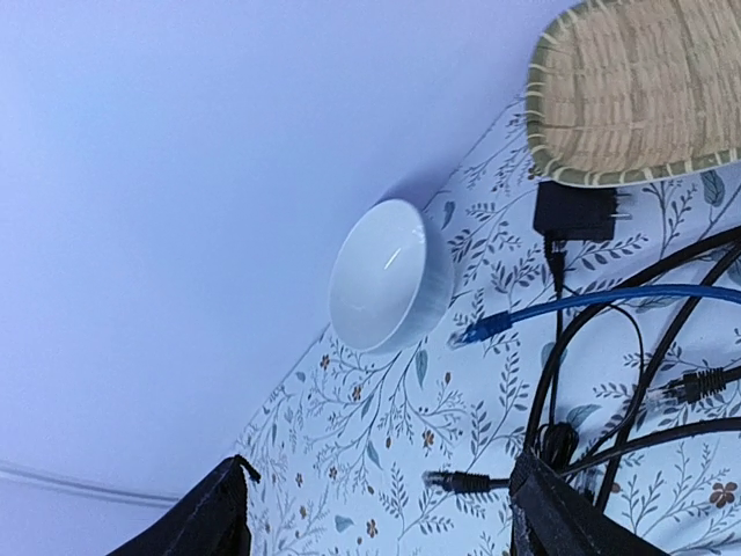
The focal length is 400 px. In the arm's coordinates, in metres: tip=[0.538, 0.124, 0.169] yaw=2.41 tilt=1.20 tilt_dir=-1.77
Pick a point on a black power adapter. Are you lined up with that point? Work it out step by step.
Black power adapter: at (579, 211)
Going straight down, the gripper lands at: (598, 450)
Offset right in the picture ≈ 0.024 m (measured parallel to the ground, though from here the point appears left of the landing spot)
Offset up in the picture ≈ 0.135 m
Picture right, in the arm's axes = (cos(yaw), sin(yaw)) = (cos(2.41), sin(2.41)) = (-0.744, 0.668)
Picture up, in the arm's axes = (-sin(yaw), cos(yaw)) = (-0.668, -0.744)
Move = offset right × picture right + offset up × picture up = 0.024 × (-0.744, 0.668) + 0.135 × (-0.668, -0.744) = (-0.108, -0.084) m
New position = tip + move = (0.538, 0.124) + (-0.108, -0.084) = (0.430, 0.040) m
Length of the move = √((-0.108)² + (-0.084)²) = 0.137 m
Lined up (within 0.02 m)? 0.137 ≥ 0.02, so no
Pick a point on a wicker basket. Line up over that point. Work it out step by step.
Wicker basket: at (643, 87)
Going straight down, the gripper lands at: (598, 450)
Offset right in the picture ≈ 0.101 m
Offset up in the picture ≈ 0.208 m
Picture right, in the arm's axes = (cos(yaw), sin(yaw)) = (cos(2.41), sin(2.41)) = (-0.744, 0.668)
Picture up, in the arm's axes = (-sin(yaw), cos(yaw)) = (-0.668, -0.744)
Move = offset right × picture right + offset up × picture up = 0.101 × (-0.744, 0.668) + 0.208 × (-0.668, -0.744) = (-0.214, -0.087) m
New position = tip + move = (0.538, 0.124) + (-0.214, -0.087) = (0.324, 0.037) m
Length of the move = √((-0.214)² + (-0.087)²) = 0.231 m
Lined up before the move (within 0.02 m)? 0.231 ≥ 0.02, so no
